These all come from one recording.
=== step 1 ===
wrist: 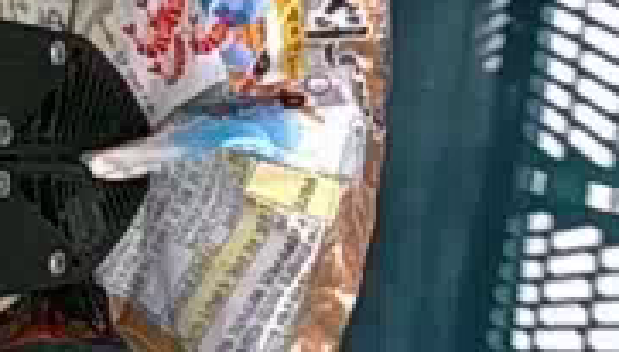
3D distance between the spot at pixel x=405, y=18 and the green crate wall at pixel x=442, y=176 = 6 cm
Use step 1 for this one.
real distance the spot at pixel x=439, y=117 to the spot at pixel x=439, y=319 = 8 cm
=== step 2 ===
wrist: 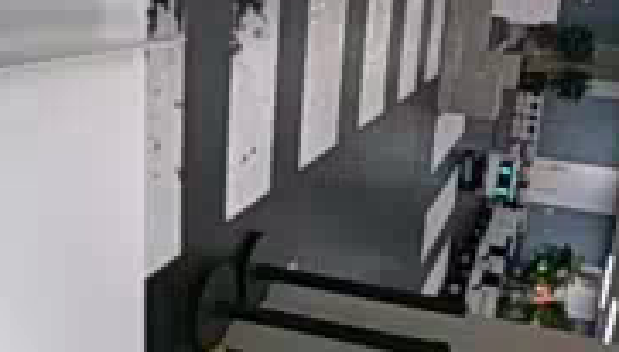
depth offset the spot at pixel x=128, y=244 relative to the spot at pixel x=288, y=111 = -249 cm
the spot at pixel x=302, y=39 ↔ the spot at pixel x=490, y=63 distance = 503 cm
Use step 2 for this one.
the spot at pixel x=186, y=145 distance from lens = 242 cm
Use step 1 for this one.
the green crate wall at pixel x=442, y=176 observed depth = 30 cm
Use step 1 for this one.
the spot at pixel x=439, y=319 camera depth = 30 cm
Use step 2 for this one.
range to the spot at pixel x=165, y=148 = 229 cm
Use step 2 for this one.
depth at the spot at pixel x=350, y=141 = 418 cm
